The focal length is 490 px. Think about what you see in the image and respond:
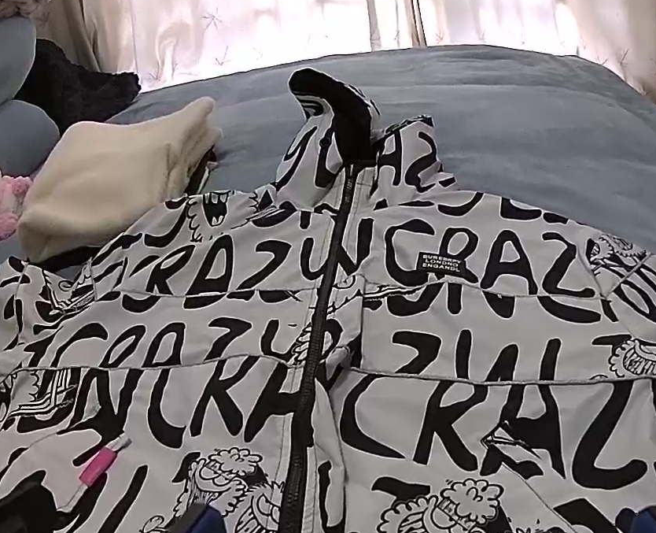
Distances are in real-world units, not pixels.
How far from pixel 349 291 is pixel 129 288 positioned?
21.6 cm

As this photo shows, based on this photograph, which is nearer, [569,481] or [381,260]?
[569,481]

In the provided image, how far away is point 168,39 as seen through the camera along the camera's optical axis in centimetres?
124.1

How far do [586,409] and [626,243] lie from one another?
0.221 metres

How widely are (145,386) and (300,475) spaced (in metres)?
0.156

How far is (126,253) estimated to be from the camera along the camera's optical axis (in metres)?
0.501

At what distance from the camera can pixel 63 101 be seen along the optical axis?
3.558 ft

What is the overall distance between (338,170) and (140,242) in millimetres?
230

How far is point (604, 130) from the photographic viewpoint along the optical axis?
62.6cm

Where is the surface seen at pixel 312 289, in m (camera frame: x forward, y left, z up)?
(0.415, 0.013, -0.019)

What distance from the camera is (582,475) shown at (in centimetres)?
21.5

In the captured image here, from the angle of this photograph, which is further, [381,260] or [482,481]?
[381,260]

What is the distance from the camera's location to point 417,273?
0.402 m

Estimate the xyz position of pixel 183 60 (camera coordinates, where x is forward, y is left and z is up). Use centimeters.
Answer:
(127.2, 43.6, 60.7)

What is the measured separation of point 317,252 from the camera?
0.456m

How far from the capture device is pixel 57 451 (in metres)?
0.285

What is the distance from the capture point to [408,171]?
1.690 ft

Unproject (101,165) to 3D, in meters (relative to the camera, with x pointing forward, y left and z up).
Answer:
(0.591, 0.308, 0.146)

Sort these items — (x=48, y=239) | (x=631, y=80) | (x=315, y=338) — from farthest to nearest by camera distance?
(x=631, y=80), (x=48, y=239), (x=315, y=338)

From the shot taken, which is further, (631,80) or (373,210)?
(631,80)

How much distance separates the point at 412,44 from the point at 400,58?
169 millimetres

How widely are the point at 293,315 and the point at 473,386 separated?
6.30 inches

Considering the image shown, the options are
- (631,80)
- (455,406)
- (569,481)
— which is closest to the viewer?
(569,481)
